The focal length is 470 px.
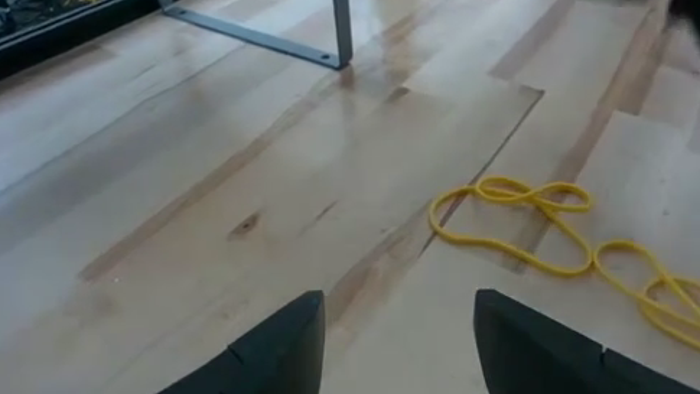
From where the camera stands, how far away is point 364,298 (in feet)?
0.663

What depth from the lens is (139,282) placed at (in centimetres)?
21.7

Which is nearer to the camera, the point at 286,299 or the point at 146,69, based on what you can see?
the point at 286,299

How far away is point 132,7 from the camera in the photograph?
1.453ft

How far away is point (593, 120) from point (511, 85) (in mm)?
60

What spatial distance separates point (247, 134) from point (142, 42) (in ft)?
0.596

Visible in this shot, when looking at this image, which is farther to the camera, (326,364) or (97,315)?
(97,315)

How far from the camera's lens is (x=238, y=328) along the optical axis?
0.195 metres

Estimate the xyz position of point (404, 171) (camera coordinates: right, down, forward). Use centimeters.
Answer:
(3.1, -1.4, 26.4)

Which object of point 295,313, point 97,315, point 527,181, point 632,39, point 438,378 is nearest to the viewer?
point 295,313

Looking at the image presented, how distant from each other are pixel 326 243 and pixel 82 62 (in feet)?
0.964

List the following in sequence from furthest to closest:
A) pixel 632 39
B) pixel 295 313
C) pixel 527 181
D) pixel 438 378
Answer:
pixel 632 39
pixel 527 181
pixel 438 378
pixel 295 313

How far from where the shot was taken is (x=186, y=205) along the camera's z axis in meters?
0.253

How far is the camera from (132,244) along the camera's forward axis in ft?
0.770

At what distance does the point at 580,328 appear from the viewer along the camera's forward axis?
0.605 ft

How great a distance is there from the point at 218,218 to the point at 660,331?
20.8 cm

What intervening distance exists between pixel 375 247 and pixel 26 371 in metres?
0.155

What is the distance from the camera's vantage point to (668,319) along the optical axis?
0.184m

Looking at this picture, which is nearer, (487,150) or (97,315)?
(97,315)

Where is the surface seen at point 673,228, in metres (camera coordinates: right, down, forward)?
(0.156, 0.015, 0.220)

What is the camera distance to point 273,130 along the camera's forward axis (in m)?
0.301

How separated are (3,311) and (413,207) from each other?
0.647 feet

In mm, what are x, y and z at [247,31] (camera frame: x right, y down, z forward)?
(-87, -141, 409)
